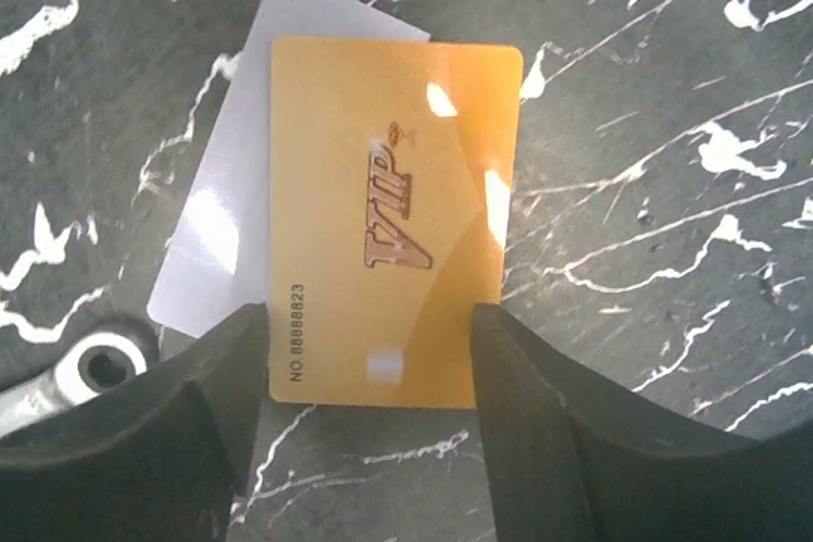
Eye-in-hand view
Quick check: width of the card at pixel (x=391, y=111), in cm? about 5.0 cm
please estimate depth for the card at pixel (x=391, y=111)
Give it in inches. about 5.1 in
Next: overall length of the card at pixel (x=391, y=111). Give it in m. about 0.078 m
